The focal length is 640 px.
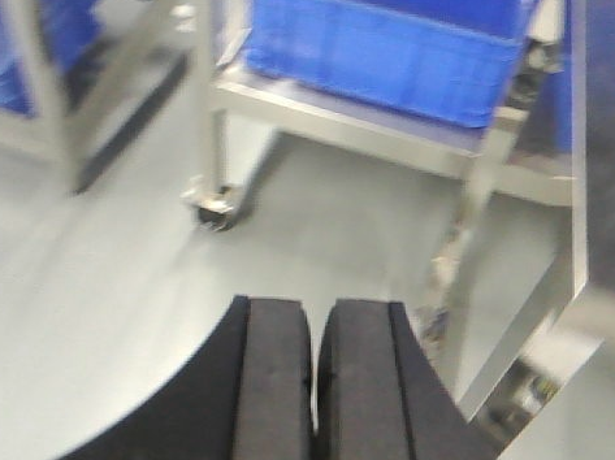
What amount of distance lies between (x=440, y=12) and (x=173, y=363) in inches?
32.33

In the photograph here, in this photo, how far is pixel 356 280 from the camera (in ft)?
4.101

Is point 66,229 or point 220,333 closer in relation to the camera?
point 220,333

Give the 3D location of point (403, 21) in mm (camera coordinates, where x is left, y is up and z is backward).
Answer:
(-137, 297, -905)

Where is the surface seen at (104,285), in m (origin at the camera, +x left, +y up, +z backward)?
(0.369, -0.100, -1.173)

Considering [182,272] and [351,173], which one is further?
[351,173]

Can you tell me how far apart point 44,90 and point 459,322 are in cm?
86.5

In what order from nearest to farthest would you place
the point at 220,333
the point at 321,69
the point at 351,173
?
the point at 220,333 → the point at 321,69 → the point at 351,173

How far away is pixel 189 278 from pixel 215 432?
3.758 ft

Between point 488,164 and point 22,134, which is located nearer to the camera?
point 488,164

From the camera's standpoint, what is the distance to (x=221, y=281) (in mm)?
1210

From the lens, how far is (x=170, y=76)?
5.163ft

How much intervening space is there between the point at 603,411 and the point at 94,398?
0.872m

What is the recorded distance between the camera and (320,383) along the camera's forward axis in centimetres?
10.3

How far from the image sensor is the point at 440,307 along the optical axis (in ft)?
3.740

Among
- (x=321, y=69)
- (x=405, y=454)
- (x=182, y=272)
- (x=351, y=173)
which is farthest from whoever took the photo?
(x=351, y=173)

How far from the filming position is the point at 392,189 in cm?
141.1

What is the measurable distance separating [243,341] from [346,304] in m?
0.021

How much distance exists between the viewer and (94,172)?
4.400ft

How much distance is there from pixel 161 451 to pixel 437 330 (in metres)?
1.135

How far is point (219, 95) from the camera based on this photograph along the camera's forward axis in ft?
3.443

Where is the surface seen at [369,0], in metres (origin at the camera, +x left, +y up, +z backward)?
(-0.122, 0.448, -1.241)

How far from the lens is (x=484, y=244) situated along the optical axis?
4.432ft
